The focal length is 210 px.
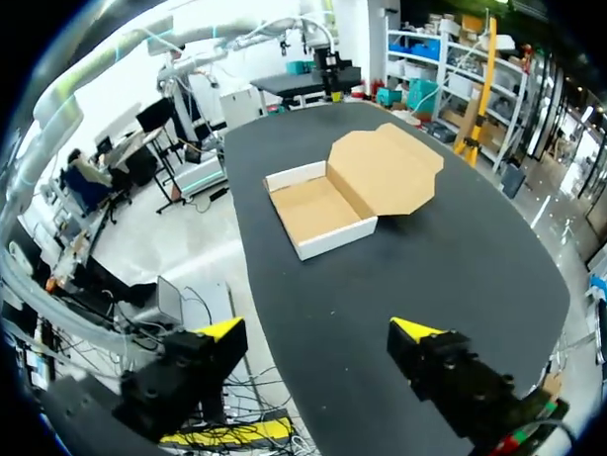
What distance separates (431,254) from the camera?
0.316 m

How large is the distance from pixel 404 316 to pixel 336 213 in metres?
0.227

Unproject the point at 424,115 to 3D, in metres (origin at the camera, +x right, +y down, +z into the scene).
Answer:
(1.639, -1.606, 2.206)

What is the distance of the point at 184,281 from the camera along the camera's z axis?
1216 mm

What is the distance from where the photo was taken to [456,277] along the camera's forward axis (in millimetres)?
279

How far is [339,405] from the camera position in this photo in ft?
0.629

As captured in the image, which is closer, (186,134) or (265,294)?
(265,294)

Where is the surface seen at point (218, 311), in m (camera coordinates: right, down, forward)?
(-0.452, 0.429, 0.967)

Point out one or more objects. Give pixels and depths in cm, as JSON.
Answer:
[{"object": "box", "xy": [320, 214], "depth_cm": 40.1}]

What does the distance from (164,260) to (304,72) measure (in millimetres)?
2272

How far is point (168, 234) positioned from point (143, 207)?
89.3cm

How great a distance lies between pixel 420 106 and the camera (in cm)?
209.7

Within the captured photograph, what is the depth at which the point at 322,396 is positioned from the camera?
8.00 inches

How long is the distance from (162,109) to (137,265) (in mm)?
1475

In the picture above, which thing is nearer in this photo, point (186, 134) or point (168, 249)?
point (168, 249)

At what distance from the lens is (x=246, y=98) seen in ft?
7.795

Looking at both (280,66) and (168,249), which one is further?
(280,66)

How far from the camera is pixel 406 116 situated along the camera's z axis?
2200 millimetres
